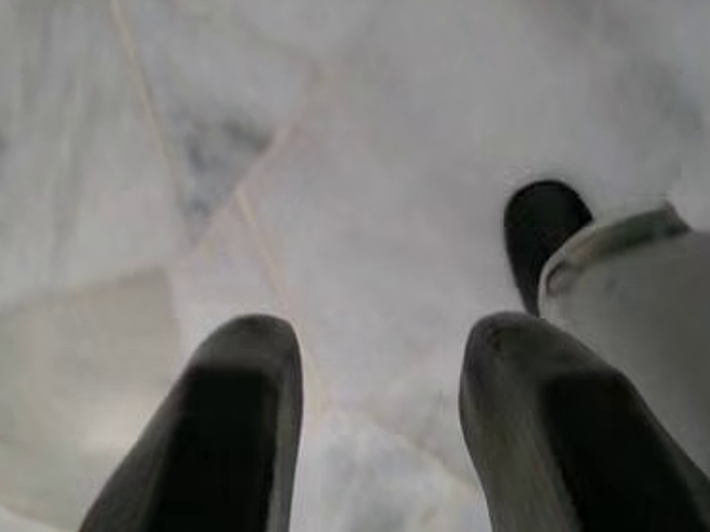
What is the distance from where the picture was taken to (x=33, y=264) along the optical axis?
2.382 ft

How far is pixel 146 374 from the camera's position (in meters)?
0.715

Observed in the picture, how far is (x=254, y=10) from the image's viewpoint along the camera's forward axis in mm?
662

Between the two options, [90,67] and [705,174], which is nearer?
[705,174]

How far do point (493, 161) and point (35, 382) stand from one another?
478mm

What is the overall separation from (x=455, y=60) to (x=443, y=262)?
16.5 cm

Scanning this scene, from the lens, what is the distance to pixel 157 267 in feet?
2.303

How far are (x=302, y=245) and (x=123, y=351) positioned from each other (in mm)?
202

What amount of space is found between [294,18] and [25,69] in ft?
0.851

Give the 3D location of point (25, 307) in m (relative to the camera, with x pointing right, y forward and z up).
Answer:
(-0.317, 0.733, -0.041)

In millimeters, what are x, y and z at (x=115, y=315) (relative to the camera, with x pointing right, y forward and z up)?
(-224, 715, -47)

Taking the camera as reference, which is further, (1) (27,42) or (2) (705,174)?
(1) (27,42)

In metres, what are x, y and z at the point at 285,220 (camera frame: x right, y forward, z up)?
(-0.061, 0.675, 0.039)

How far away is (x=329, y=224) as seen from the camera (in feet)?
2.193

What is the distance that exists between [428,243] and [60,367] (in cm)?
37.2

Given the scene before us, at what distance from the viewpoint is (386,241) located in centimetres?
66.1

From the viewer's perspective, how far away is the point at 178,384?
0.080 m

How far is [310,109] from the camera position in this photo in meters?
0.661

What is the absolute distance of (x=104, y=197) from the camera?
705mm

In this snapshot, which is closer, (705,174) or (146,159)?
(705,174)

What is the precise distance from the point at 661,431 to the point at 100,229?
2.264ft
